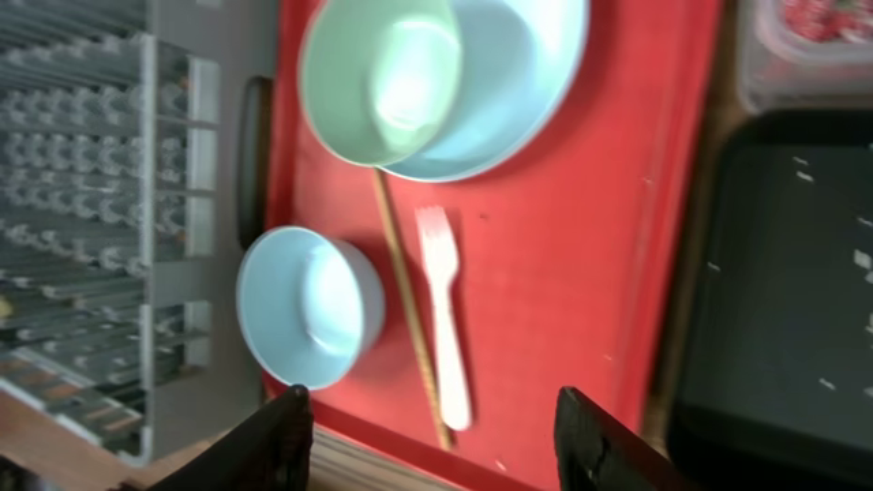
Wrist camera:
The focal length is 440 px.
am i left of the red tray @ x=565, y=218 yes
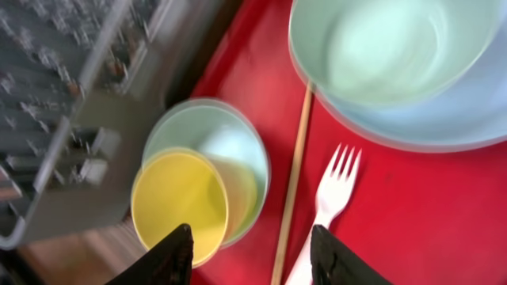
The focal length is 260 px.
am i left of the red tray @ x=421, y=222 yes
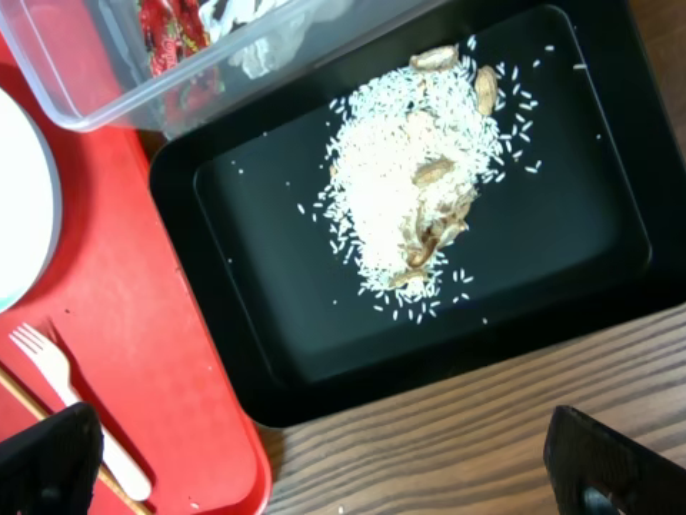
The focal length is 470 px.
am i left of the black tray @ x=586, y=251 yes
